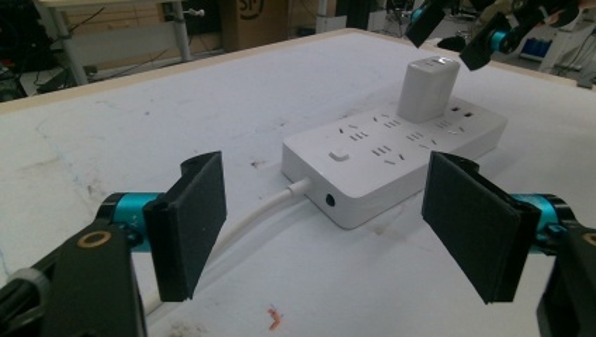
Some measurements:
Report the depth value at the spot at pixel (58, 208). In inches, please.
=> 8.5 in
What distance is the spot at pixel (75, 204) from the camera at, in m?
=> 0.220 m
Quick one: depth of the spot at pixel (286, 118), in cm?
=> 33.9 cm
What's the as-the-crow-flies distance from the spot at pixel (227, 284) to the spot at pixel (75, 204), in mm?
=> 136 mm
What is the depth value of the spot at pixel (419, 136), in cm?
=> 26.0 cm
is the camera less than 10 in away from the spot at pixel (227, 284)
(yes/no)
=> Yes
